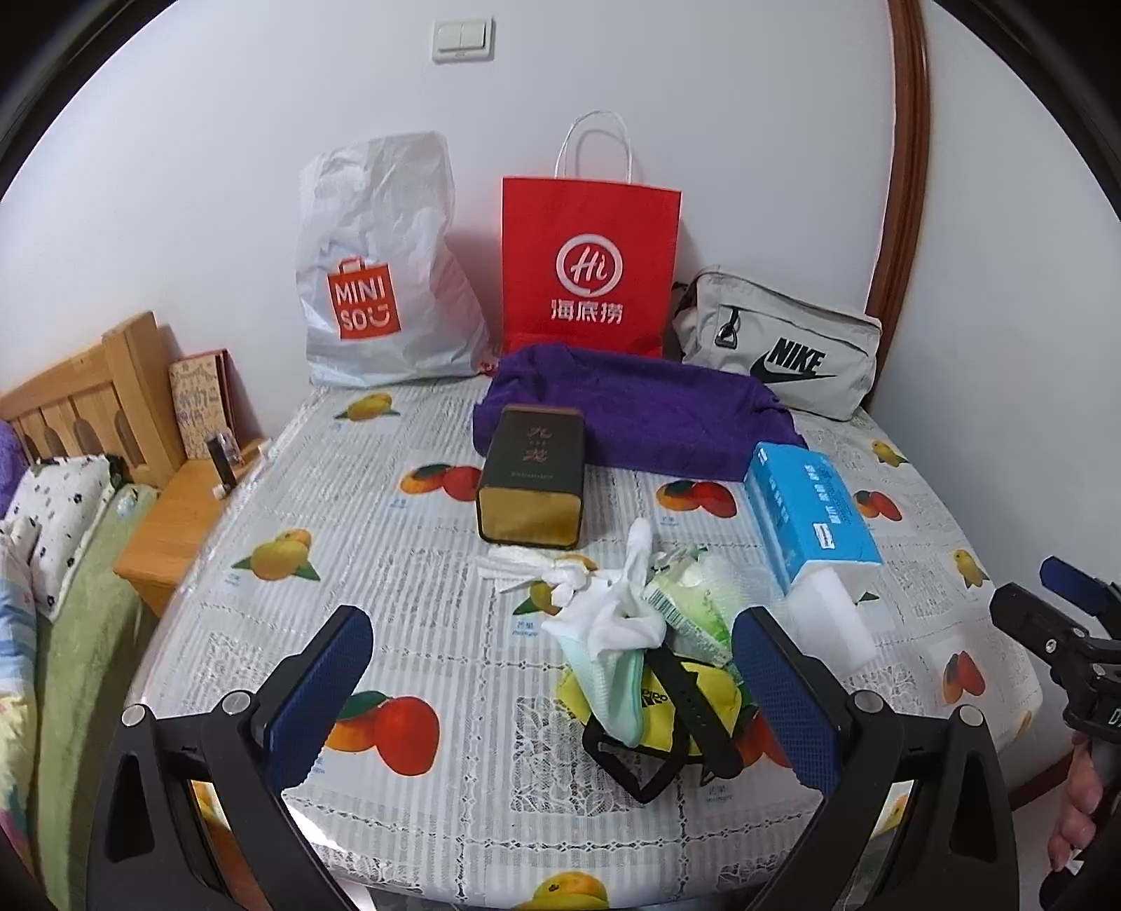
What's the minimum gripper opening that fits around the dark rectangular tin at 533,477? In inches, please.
3.1 inches

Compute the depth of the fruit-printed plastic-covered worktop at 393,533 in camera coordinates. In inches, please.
13.9 inches

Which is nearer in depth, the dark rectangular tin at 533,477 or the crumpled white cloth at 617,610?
the crumpled white cloth

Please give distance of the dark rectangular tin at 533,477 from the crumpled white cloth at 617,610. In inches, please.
4.8 inches

